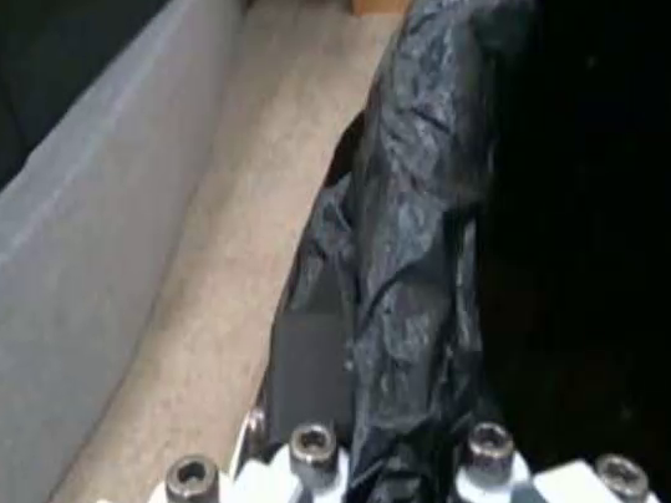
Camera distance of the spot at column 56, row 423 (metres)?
0.493
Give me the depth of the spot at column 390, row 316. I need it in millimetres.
105
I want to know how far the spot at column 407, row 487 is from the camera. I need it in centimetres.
9.4
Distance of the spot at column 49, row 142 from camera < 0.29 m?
No
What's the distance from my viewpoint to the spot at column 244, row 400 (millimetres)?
554
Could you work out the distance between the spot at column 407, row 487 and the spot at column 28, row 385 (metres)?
0.448
